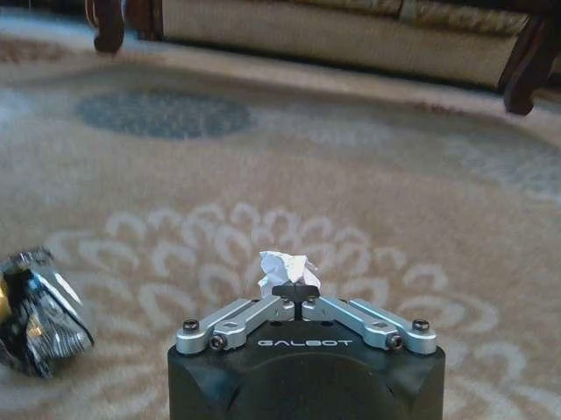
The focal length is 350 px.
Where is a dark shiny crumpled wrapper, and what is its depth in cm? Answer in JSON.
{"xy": [39, 311], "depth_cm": 19.1}
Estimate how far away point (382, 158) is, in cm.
63.2
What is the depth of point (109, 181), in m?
0.431
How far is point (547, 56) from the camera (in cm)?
114.2
